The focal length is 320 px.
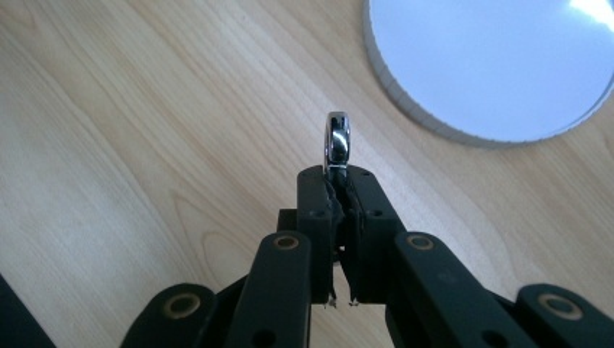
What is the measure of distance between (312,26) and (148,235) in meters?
0.17

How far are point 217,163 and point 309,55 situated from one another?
9.0cm

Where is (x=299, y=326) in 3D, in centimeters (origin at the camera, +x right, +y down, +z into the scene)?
(-0.1, 2.5, 5.1)

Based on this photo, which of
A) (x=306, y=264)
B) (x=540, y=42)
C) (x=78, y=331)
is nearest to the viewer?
(x=306, y=264)

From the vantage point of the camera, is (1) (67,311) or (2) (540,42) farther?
(2) (540,42)

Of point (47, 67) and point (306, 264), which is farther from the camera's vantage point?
point (47, 67)

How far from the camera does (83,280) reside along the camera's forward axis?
0.18 metres

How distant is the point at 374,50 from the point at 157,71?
0.14 meters

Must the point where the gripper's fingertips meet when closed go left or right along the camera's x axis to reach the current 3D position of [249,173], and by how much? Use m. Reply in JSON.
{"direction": "left", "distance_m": 0.043}

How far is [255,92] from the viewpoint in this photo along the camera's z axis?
0.649ft

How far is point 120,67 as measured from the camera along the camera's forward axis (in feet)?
0.64

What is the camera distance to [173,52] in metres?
0.20

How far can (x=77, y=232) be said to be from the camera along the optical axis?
181 millimetres

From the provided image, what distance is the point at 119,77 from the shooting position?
19.5 cm

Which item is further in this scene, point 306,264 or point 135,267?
point 135,267

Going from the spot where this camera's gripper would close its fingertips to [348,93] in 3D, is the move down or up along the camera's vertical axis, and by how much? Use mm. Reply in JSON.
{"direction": "up", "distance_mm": 60}

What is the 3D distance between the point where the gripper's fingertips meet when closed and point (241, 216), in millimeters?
90

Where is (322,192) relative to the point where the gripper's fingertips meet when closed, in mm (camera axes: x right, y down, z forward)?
(-4, -3, -20)

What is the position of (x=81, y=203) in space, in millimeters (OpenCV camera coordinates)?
(-131, 17, 183)

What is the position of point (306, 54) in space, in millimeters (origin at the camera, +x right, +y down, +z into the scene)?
(0, -78, 203)

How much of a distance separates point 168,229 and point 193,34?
0.408 feet

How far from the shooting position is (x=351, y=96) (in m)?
0.20

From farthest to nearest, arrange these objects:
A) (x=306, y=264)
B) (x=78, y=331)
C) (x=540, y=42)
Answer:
(x=540, y=42)
(x=78, y=331)
(x=306, y=264)

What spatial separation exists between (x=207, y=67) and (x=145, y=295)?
14.1 centimetres

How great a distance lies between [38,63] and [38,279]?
0.13 m

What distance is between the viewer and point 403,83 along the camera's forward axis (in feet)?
0.62

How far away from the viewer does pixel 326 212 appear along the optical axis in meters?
0.08
